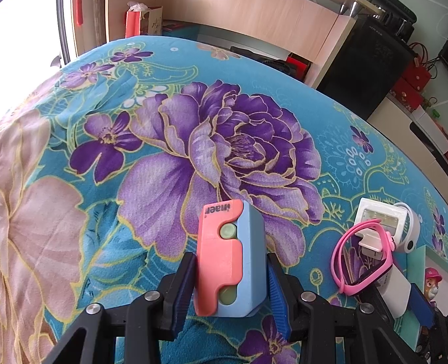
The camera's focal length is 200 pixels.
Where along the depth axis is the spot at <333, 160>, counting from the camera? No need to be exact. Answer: Maybe 20cm.
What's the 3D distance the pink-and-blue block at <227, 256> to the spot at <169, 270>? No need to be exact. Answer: Around 4cm, point to point.
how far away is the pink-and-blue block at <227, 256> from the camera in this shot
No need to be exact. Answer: The camera is 10cm from the pink-and-blue block at <227, 256>.
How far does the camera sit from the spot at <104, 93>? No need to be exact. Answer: About 19cm.
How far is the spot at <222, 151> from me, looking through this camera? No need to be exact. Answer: Roughly 17cm.
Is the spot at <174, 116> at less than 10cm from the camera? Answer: No
